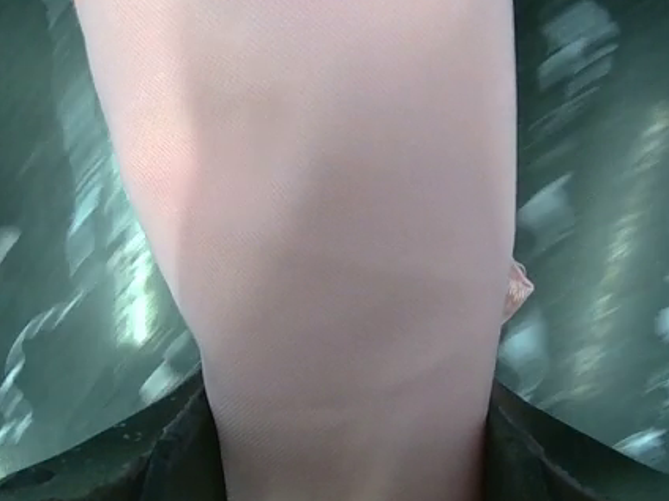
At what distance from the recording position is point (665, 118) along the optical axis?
0.124m

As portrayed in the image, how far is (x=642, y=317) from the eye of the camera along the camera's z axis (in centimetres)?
14.1

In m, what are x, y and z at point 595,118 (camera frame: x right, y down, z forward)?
(0.053, -0.027, 0.125)

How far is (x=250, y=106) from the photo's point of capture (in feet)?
0.295

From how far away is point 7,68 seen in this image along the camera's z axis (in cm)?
12.9

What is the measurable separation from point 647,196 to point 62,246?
130 mm

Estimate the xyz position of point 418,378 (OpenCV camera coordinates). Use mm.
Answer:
(14, 21, 100)

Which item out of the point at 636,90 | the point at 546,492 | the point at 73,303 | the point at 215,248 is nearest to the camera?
the point at 546,492

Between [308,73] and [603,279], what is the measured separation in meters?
0.088

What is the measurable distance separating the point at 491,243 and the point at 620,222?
5.1cm

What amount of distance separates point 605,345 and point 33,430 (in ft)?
0.486

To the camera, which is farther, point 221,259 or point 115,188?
point 115,188

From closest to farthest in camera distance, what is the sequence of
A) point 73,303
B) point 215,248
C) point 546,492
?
point 546,492, point 215,248, point 73,303

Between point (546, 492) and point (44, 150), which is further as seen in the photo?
point (44, 150)

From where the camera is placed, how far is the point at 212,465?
0.108m

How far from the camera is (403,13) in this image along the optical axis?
0.282 ft

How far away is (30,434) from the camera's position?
164 mm

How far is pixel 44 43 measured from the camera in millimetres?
127

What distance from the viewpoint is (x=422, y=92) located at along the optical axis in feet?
0.292

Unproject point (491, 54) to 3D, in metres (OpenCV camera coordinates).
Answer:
(0.024, -0.029, 0.094)

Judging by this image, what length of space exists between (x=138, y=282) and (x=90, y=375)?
0.031m

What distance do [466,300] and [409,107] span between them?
31 millimetres

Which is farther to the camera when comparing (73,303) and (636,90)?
(73,303)
